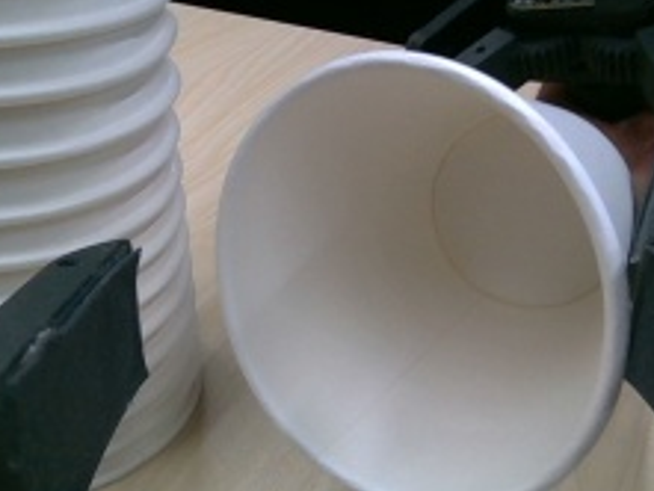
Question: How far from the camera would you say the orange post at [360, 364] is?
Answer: There isn't an orange post in this view.

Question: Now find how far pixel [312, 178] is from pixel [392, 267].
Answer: 1.2 inches

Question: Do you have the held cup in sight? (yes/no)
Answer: yes

